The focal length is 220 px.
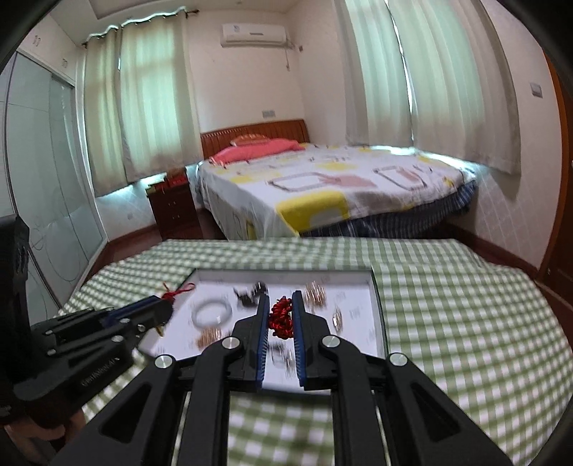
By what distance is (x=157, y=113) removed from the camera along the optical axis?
5.897 ft

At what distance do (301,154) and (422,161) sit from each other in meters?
0.997

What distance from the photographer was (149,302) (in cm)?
15.7

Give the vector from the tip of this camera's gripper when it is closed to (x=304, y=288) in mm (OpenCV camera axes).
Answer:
(43, 34, 236)

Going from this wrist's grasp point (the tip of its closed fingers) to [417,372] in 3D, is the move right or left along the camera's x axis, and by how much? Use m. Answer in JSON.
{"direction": "right", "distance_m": 0.047}

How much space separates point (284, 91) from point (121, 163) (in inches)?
86.11

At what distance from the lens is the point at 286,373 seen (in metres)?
0.232

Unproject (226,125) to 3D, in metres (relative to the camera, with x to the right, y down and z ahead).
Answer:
(-0.625, -1.446, 2.280)

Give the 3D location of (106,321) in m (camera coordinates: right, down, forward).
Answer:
(-0.128, 0.056, 0.119)

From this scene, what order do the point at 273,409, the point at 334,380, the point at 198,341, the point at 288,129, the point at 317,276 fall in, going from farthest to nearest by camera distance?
the point at 288,129, the point at 317,276, the point at 198,341, the point at 273,409, the point at 334,380

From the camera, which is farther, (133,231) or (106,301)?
(133,231)

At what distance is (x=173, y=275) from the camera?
46.2cm

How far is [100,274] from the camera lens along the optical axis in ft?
1.697

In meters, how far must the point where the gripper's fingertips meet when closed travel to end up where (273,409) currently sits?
0.155

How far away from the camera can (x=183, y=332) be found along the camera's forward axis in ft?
1.008

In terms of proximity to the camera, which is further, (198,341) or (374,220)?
(374,220)

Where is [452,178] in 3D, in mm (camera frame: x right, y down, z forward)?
(983, -387, 909)

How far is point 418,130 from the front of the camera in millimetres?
1242

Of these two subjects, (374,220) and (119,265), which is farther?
(374,220)

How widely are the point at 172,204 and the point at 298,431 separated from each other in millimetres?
2215

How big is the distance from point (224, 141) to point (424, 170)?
82.81 inches

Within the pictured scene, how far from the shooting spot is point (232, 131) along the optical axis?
2.283 m

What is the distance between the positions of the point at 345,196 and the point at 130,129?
7.601ft

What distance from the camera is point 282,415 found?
0.602ft

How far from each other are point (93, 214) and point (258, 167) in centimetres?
205.3

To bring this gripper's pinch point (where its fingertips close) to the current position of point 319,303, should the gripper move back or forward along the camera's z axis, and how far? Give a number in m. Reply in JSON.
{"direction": "forward", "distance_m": 0.199}

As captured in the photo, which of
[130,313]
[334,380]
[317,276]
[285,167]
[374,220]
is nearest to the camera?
[334,380]
